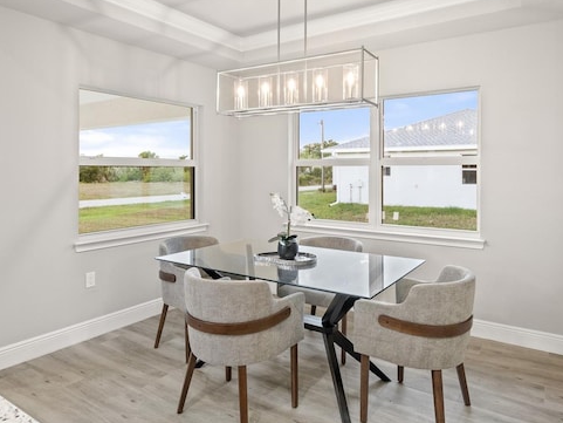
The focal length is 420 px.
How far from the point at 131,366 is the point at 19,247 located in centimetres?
119

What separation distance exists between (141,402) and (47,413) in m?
0.51

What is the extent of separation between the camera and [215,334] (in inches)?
85.7

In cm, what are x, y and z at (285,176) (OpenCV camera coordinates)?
(4, -39, 466)

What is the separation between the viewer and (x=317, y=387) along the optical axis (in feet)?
8.89

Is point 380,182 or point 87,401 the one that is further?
point 380,182

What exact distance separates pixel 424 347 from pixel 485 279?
1688 millimetres

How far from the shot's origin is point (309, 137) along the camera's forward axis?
15.0 ft

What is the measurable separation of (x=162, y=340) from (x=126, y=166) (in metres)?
1.60

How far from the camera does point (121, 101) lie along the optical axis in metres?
3.87

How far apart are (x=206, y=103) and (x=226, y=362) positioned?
3.13 metres

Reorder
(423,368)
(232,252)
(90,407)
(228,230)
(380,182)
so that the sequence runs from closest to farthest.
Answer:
(423,368), (90,407), (232,252), (380,182), (228,230)

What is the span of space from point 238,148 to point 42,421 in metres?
3.33

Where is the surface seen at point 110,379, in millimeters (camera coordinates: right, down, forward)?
(-1139, 1119, 2867)

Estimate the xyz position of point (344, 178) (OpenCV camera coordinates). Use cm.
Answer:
(66, -34, 434)

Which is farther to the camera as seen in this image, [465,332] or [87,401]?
[87,401]

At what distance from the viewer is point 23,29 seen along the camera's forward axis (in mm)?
3095

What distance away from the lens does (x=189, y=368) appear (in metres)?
2.42

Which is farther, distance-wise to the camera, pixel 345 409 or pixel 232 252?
pixel 232 252

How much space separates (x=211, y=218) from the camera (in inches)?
186

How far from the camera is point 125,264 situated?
3.90m

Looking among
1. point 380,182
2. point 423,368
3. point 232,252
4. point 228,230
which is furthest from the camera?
point 228,230

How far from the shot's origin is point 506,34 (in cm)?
329
